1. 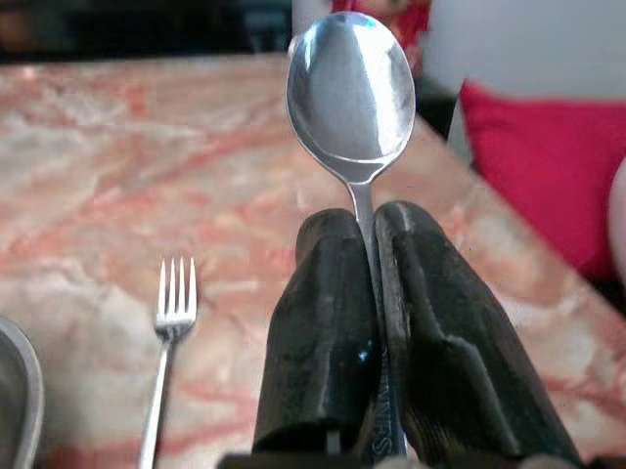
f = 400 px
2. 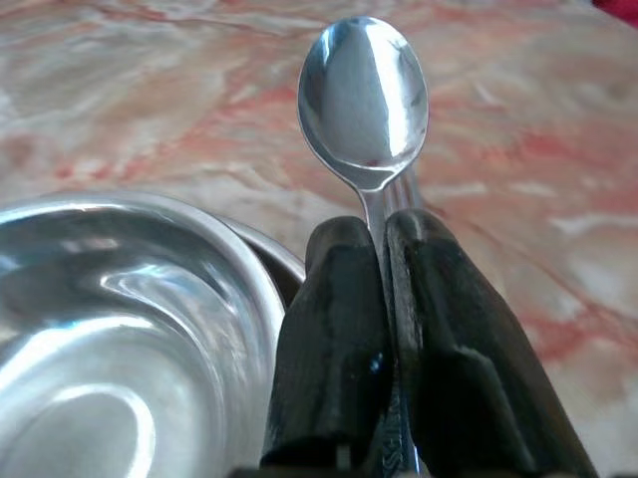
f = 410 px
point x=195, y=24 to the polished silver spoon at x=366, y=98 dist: 36cm.
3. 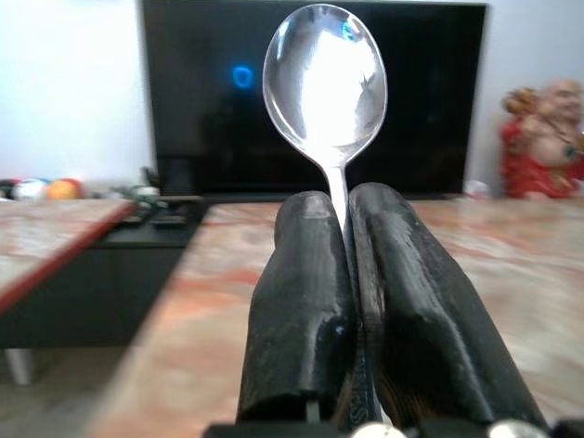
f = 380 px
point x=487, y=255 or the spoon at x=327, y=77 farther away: Point x=487, y=255.
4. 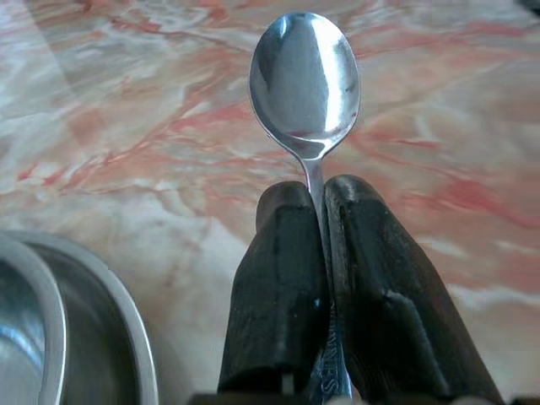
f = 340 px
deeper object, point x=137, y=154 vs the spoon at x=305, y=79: Point x=137, y=154.
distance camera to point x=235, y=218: 19cm.
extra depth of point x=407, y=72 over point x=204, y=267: 12cm.
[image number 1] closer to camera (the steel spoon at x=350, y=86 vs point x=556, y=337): The steel spoon at x=350, y=86.
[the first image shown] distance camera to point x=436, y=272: 7cm.
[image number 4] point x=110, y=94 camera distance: 31cm.
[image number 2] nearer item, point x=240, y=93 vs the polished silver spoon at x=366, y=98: The polished silver spoon at x=366, y=98.
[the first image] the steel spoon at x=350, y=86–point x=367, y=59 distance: 1cm.
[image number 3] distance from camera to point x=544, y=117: 116cm.
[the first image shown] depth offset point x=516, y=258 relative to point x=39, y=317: 5cm.
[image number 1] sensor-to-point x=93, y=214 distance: 33cm.
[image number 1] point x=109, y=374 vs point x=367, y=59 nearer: Point x=367, y=59.
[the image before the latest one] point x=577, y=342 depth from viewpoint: 38cm.
